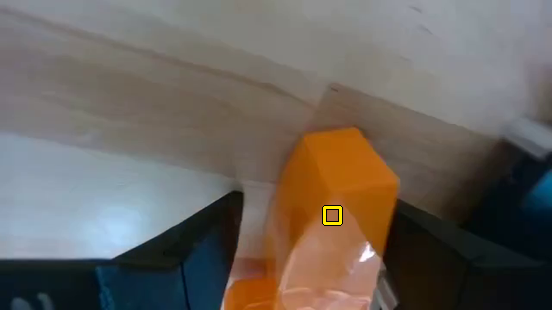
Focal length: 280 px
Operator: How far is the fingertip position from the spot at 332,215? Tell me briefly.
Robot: Estimated at 0.04 m.
